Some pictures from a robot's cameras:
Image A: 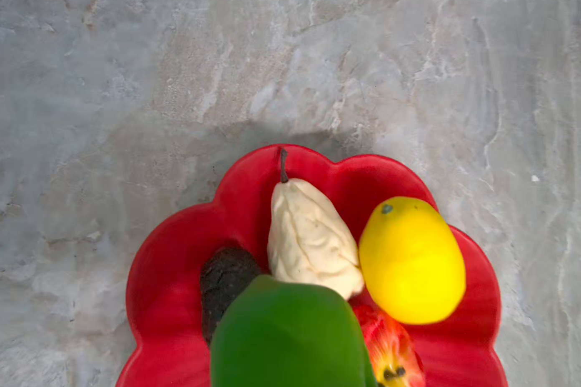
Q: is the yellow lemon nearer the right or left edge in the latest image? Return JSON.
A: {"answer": "right"}
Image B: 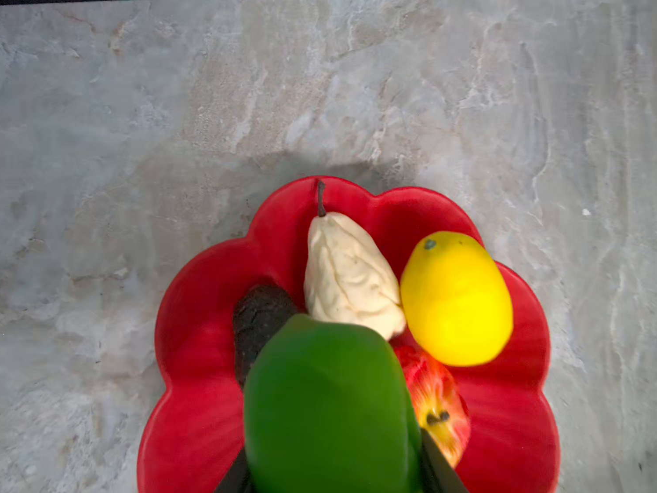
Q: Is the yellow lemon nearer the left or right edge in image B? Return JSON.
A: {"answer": "right"}
